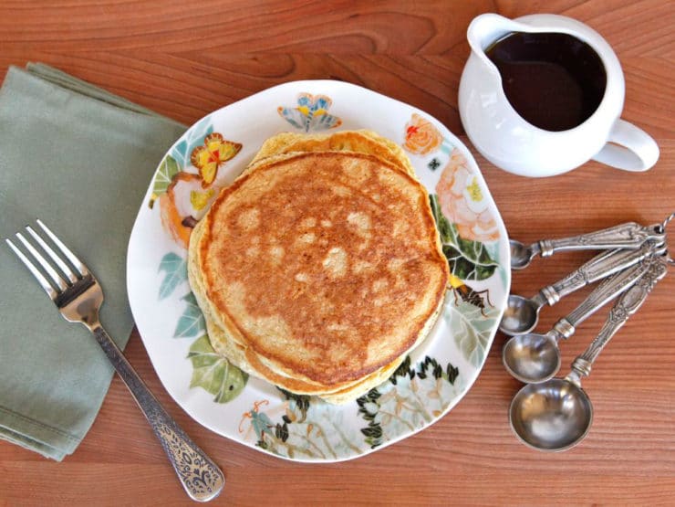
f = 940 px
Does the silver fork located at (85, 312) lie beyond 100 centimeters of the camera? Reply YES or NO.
NO
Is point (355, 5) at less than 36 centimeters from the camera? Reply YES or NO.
NO
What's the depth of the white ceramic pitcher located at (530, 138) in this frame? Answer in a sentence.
I'd say 50.2 centimeters.
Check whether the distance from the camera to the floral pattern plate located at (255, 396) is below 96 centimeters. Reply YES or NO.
YES
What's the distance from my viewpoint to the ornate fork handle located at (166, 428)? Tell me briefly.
Somewhere near 54.1 centimeters.
